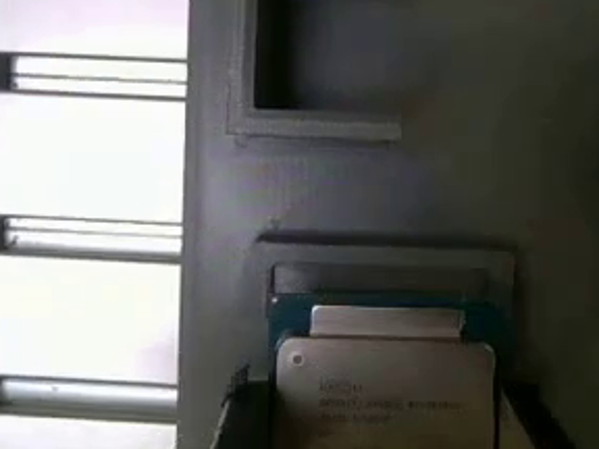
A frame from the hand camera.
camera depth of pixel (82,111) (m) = 0.199
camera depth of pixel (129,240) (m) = 0.203
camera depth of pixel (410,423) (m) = 0.160
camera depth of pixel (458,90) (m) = 0.188
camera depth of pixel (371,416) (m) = 0.160
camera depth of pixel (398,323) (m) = 0.162
